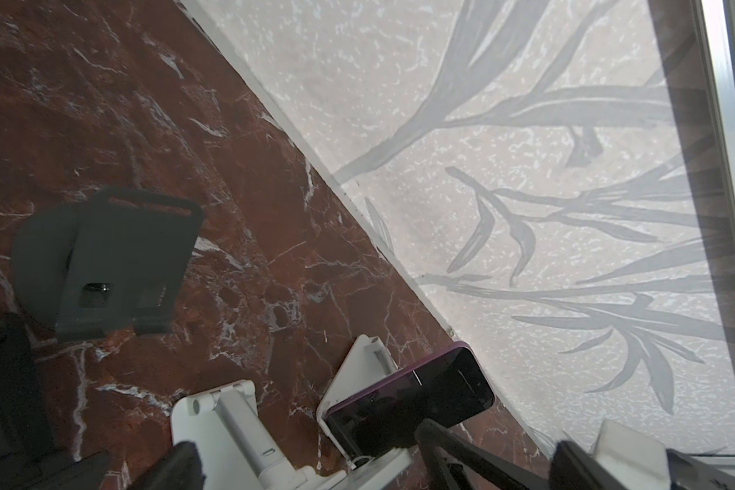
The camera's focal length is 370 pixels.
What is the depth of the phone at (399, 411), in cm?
33.5
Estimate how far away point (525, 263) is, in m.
0.532
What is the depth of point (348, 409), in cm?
33.4
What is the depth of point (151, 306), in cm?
23.1
